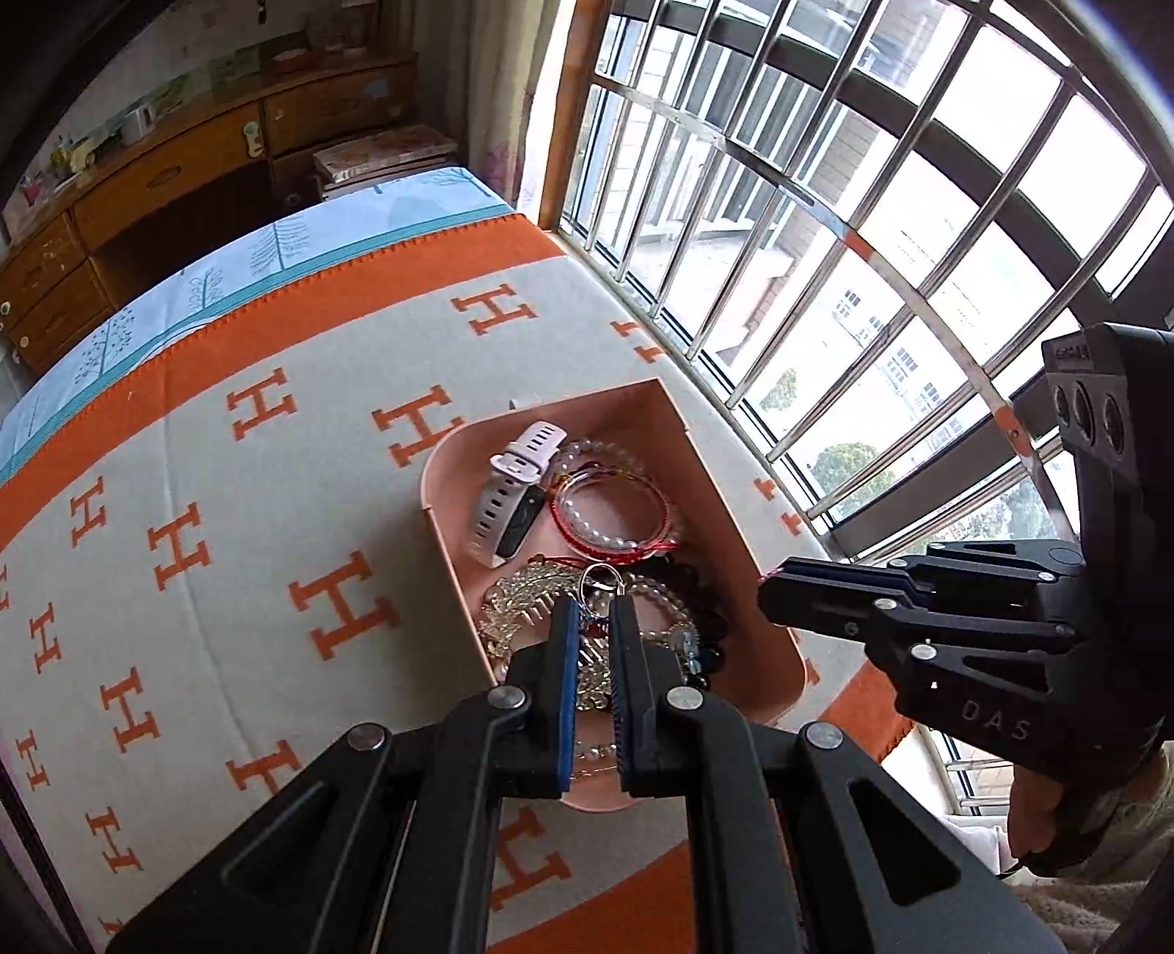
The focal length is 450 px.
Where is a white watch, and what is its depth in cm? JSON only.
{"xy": [511, 498], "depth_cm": 17.9}
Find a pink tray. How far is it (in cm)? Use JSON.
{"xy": [637, 415], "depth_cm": 24.9}
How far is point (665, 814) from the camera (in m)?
0.183
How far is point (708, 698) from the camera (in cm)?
7.8
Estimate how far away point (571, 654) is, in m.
0.095
